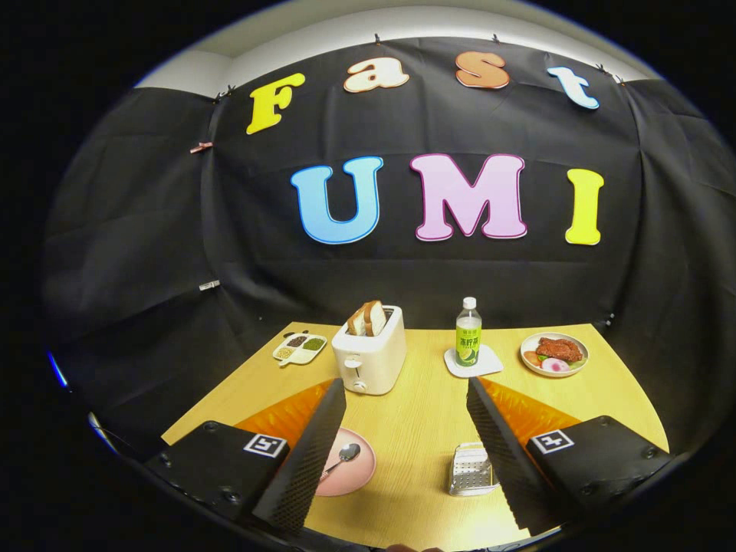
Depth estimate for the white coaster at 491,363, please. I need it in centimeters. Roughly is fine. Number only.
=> 55
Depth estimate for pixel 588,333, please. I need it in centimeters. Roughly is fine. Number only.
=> 55
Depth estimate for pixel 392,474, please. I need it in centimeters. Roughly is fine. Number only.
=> 30
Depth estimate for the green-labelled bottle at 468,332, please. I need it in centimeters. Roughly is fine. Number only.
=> 53
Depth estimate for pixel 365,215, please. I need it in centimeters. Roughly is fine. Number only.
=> 81
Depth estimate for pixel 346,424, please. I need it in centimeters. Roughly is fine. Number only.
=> 45
